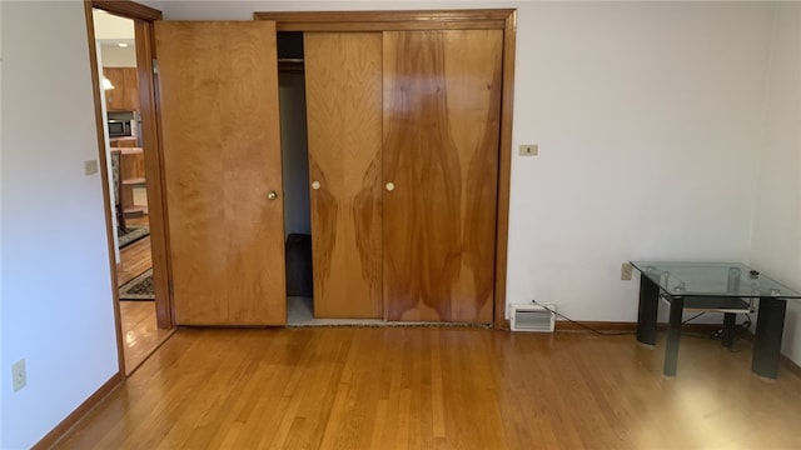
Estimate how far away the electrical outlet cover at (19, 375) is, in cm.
209.8
